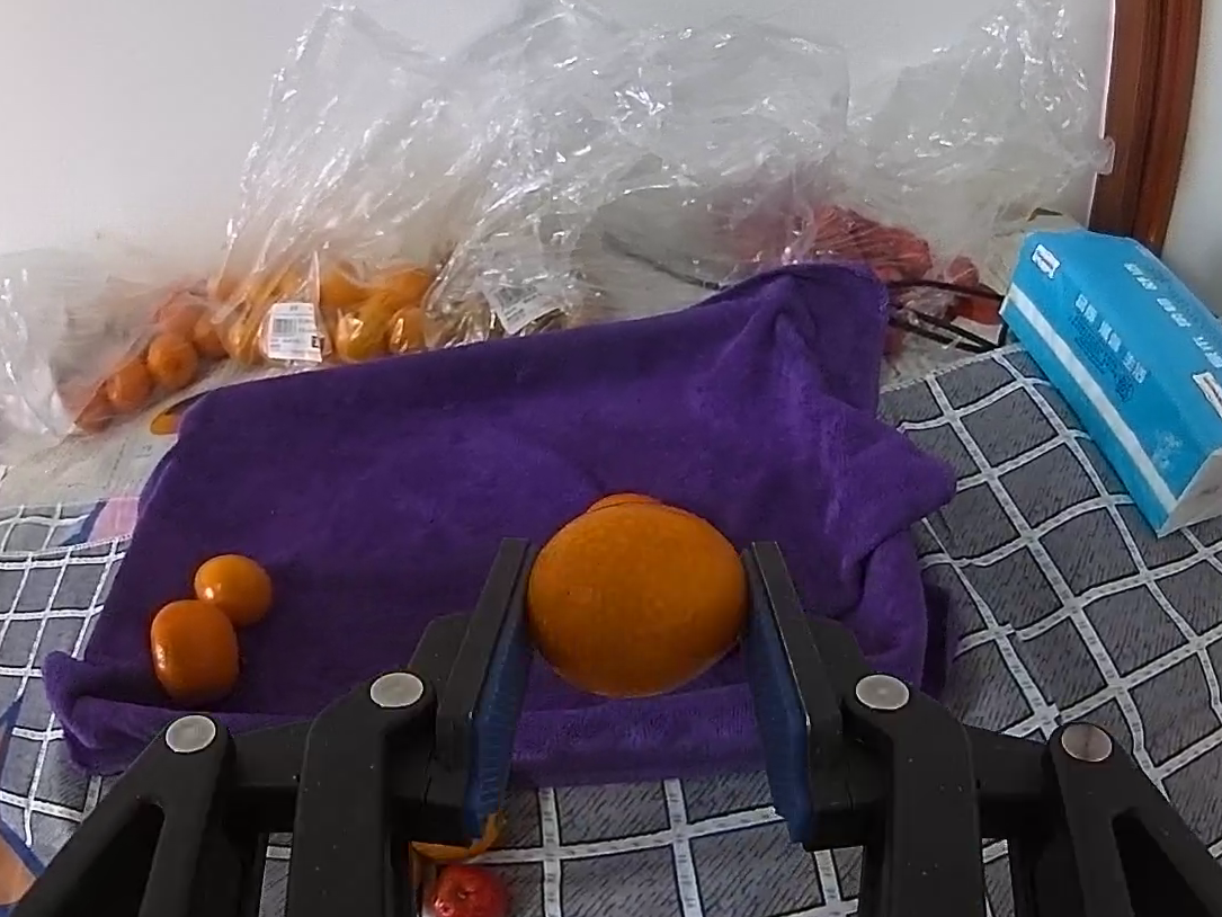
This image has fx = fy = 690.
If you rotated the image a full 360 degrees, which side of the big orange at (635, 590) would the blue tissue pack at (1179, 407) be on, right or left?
right
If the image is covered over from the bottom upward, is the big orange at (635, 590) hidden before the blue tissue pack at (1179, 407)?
yes
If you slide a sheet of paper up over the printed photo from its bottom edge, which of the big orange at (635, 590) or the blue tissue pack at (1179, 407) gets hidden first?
the big orange
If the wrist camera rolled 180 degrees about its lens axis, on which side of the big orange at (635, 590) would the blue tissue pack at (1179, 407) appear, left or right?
left
